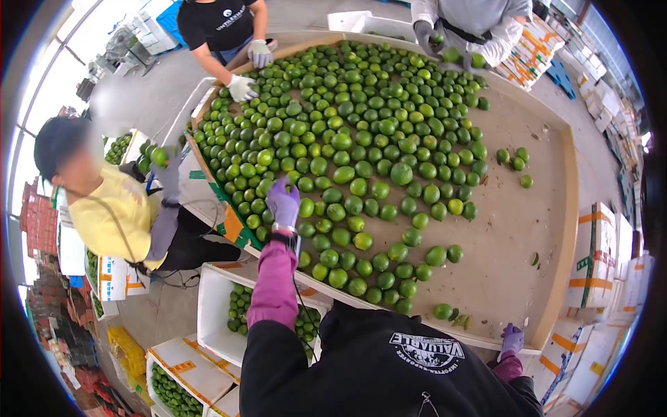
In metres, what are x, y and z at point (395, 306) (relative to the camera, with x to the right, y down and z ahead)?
(0.181, 0.302, 0.545)

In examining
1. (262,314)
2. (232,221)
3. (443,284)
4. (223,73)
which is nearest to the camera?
(262,314)

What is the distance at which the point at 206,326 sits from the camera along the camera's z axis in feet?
2.496

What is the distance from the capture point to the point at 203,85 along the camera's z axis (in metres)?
1.086

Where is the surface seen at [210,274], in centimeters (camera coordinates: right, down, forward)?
(-52.2, 31.1, 77.0)

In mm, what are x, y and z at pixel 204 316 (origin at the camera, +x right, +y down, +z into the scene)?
(-598, 535, 759)

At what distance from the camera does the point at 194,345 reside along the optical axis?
90.6 cm

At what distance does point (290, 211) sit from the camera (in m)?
0.498

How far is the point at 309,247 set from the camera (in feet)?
2.065

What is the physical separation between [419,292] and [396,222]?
228 millimetres

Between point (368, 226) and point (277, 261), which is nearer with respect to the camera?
point (277, 261)

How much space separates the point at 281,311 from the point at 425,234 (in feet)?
1.541

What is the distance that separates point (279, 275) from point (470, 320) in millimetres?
609

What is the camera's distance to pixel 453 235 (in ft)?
1.923

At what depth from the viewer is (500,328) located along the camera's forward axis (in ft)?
1.510

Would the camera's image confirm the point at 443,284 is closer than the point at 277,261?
No

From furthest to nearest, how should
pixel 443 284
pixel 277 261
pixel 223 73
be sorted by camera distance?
pixel 223 73 → pixel 443 284 → pixel 277 261

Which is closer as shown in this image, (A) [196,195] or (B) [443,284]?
(B) [443,284]

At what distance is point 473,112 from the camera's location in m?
0.654

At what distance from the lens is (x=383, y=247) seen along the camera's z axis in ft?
2.055

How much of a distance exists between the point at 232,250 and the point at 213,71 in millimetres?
1380

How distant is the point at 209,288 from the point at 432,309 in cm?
87.7

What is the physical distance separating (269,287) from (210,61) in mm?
947
